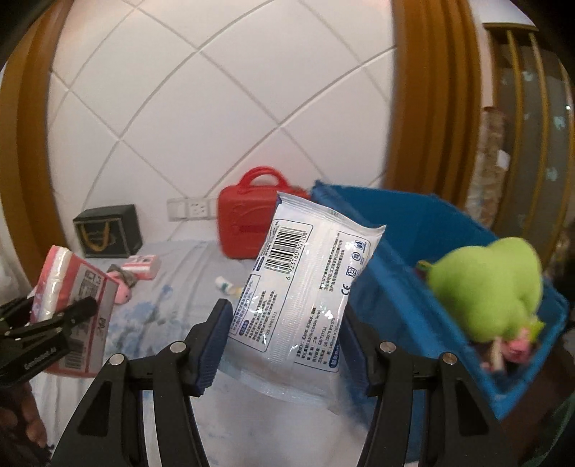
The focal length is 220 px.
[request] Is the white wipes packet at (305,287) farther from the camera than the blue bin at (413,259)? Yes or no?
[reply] no
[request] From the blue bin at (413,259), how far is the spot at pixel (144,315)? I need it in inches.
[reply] ~32.4 inches
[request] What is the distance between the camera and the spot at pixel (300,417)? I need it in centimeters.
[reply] Somewhere near 31.0 centimeters.
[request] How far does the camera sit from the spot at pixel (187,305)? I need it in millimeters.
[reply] Close to 532 millimeters.
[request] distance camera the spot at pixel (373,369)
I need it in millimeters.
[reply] The depth is 64 millimeters.
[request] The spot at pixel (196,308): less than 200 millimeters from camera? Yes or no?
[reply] no
